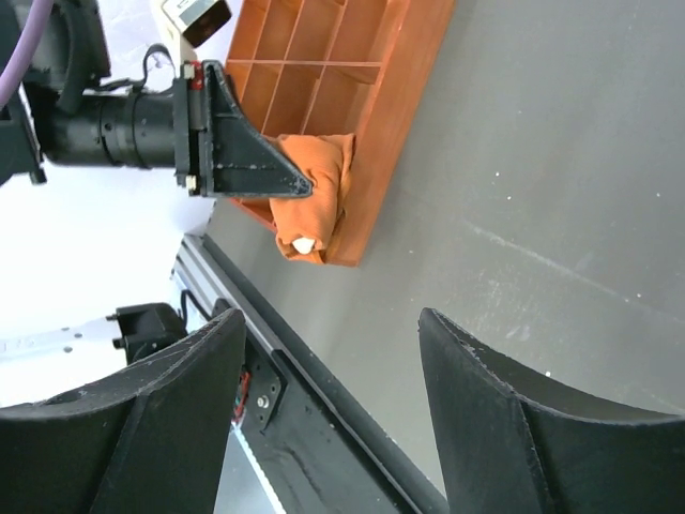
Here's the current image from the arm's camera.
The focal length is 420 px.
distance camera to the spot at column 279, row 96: 18.7 inches
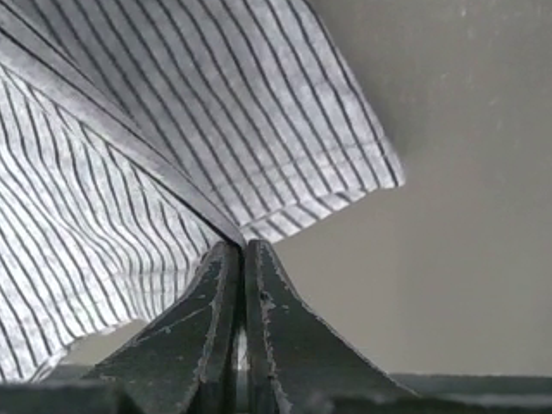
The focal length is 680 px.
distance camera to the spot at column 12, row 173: 9.2 inches
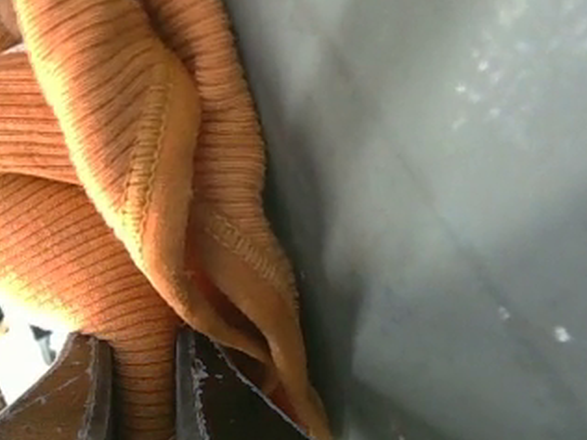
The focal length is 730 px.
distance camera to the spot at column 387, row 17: 2.7 inches
